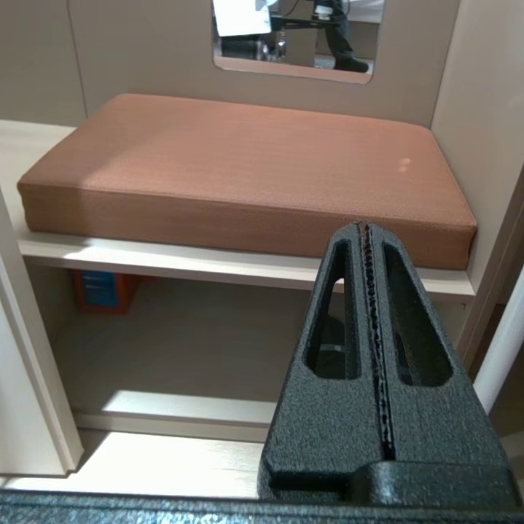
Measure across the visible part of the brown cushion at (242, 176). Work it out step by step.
Physical size ≈ 65.8 cm
Opposite edges: (41, 158), (465, 197)
Apparent size = sqrt((465 - 41)^2 + (197 - 158)^2) = 426 px
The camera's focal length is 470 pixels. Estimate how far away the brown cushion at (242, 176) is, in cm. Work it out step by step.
Depth = focal length * physical size / apparent size = 470 * 65.8 / 426 = 72.6 cm
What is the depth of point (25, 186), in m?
0.67
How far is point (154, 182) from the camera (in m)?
0.69
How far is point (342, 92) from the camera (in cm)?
100.7
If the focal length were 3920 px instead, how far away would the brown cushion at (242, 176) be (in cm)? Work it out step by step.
Depth = focal length * physical size / apparent size = 3920 * 65.8 / 426 = 605.5 cm
